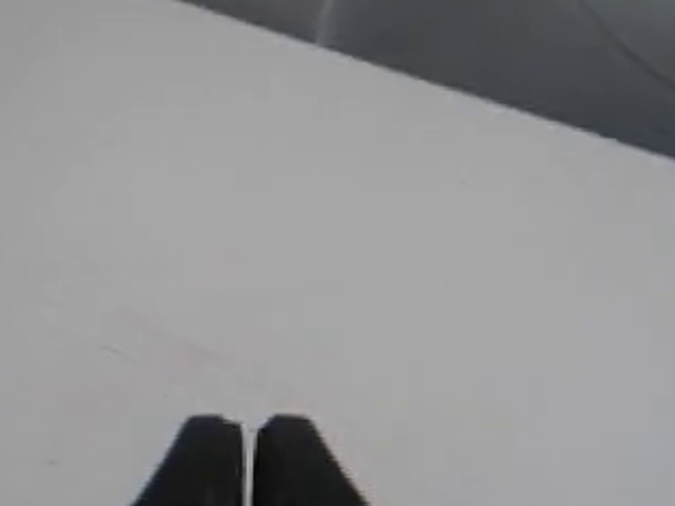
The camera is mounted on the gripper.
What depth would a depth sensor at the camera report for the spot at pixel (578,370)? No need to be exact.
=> Roughly 0.48 m from the viewpoint.
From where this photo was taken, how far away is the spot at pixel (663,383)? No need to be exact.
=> Maybe 0.48 m.
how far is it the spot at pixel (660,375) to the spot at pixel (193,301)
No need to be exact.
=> Straight line: 0.21 m.
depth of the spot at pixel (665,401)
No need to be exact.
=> Approximately 0.47 m.
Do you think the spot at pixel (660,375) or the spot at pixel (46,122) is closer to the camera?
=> That would be the spot at pixel (660,375).
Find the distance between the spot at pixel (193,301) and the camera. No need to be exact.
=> I'd say 0.48 m.
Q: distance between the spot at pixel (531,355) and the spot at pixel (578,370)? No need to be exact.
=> I'd say 0.02 m.
